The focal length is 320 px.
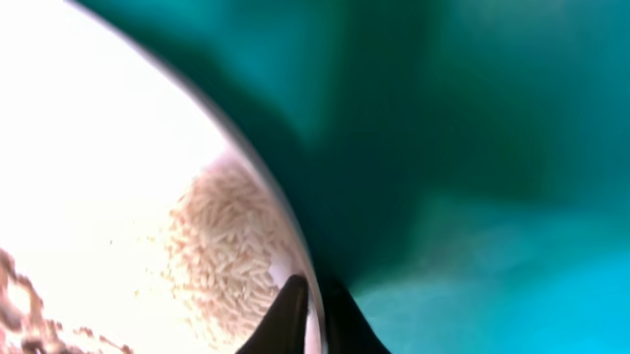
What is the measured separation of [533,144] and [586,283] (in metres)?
0.041

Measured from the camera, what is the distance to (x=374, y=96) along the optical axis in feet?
0.234

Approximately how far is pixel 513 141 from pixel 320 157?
43mm

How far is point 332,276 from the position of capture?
0.310 ft

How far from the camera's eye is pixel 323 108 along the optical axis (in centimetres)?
7.5

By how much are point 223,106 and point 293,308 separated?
0.052 metres

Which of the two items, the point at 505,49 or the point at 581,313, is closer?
the point at 505,49

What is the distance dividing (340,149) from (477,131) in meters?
0.031

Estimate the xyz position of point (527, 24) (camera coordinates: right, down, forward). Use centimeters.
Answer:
(4.0, -2.9, 6.0)

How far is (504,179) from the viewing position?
0.073 m

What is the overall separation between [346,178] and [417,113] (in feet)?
0.076

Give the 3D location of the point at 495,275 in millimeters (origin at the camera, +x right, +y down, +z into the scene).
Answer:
(47, 26, 84)

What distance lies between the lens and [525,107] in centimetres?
6.6

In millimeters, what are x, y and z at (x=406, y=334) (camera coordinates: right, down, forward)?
(28, 49, 99)

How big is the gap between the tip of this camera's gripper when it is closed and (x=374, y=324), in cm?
2.3

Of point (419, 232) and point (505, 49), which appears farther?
point (419, 232)

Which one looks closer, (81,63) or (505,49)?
(505,49)

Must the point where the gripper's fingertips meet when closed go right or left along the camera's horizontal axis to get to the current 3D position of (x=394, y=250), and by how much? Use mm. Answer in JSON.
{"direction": "right", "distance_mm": 22}

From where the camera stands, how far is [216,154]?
87mm

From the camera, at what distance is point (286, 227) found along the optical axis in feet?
0.297

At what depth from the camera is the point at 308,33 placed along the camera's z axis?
6.9 centimetres

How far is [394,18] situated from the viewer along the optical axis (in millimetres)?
64

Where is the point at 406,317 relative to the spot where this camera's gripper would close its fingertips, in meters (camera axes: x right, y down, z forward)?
(0.028, 0.008, 0.000)
